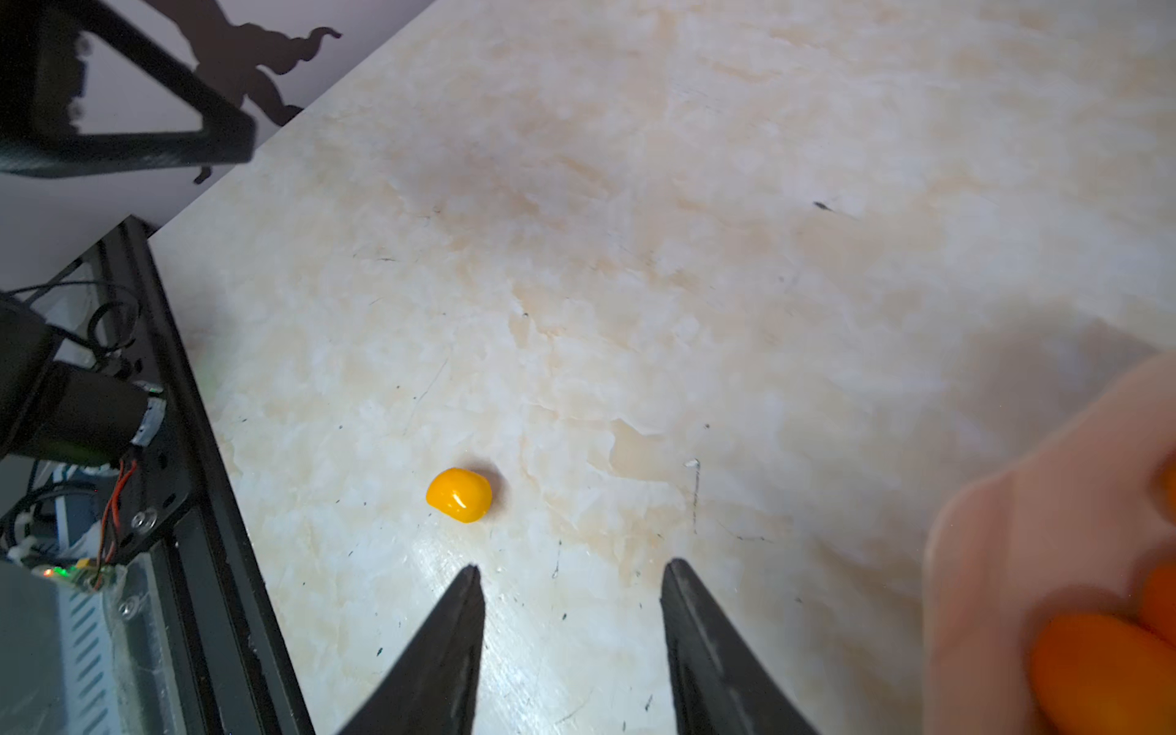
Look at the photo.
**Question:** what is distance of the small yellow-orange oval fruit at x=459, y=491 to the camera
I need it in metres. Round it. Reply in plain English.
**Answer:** Relative to the camera, the small yellow-orange oval fruit at x=459, y=491 sits at a depth of 0.23 m.

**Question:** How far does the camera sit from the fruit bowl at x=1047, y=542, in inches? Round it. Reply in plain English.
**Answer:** The fruit bowl at x=1047, y=542 has a depth from the camera of 6 in.

